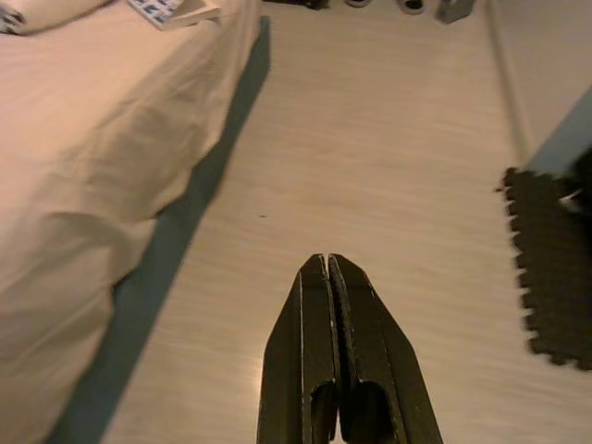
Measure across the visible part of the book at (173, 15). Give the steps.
Actual size: about 16.6 cm
Edge pixels: (141, 15), (218, 15)
Size in the image = 218 - 141 = 77 px
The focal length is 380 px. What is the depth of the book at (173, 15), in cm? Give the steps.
Depth = focal length * actual size / size in the image = 380 * 16.6 / 77 = 81.9 cm
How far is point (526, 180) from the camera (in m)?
1.110
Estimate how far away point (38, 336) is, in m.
0.455
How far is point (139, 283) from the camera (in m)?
0.709
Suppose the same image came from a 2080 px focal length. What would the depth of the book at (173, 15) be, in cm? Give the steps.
Depth = focal length * actual size / size in the image = 2080 * 16.6 / 77 = 448.4 cm
